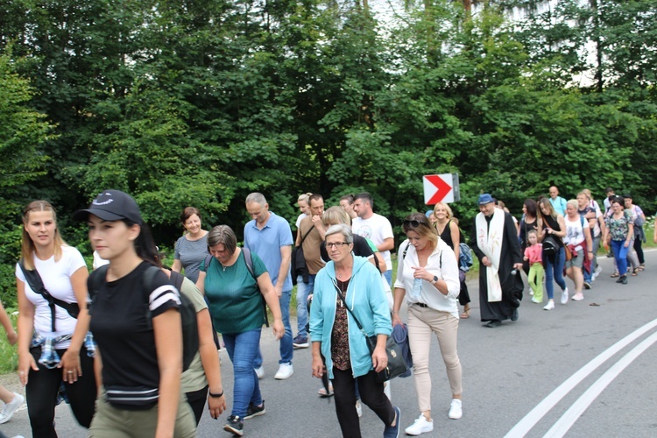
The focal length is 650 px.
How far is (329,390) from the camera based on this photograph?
6.03 metres

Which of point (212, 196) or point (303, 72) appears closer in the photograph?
point (212, 196)

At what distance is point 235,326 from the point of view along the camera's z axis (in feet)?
16.7

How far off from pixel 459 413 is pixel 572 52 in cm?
2247

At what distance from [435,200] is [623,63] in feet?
49.3

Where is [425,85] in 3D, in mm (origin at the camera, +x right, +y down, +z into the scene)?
(2876, -3970, 19328)

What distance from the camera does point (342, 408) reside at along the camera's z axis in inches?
168

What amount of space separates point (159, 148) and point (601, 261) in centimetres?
1098

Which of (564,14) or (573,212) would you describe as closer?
(573,212)

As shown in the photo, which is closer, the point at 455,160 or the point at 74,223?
the point at 74,223

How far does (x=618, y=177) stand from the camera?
20891 mm

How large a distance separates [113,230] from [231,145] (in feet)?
47.6

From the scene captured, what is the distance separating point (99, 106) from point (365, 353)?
12866 millimetres

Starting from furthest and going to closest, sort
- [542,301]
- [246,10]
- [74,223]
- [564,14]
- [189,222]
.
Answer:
1. [564,14]
2. [246,10]
3. [74,223]
4. [542,301]
5. [189,222]

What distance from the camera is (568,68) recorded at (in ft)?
80.3

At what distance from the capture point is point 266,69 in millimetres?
17922

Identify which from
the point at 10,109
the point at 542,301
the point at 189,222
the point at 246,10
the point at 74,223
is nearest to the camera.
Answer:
the point at 189,222

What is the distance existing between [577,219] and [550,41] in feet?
50.5

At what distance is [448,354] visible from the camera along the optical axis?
208 inches

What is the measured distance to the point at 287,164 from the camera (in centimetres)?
1831

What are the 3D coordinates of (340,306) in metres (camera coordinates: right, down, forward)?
(0.08, 0.59, 4.37)

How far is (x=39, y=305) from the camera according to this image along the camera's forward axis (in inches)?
156

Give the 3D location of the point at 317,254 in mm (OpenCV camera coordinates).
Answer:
(-125, 406, 7449)
